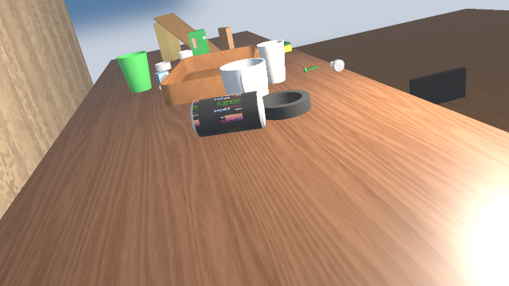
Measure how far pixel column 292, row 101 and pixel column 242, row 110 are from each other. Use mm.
167

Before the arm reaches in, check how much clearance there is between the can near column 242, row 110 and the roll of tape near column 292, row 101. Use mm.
5

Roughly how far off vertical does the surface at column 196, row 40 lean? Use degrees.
0

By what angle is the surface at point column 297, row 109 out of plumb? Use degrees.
0

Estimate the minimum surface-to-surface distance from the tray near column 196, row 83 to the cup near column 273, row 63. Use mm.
17

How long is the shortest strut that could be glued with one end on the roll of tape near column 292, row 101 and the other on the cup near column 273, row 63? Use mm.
155

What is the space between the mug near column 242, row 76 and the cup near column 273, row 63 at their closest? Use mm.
54

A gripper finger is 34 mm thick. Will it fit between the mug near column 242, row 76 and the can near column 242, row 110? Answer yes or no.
yes

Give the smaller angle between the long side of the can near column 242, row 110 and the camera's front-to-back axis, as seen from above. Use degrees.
82

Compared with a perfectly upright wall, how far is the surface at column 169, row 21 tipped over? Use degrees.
49

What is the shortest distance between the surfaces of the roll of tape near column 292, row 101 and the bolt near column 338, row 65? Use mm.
200

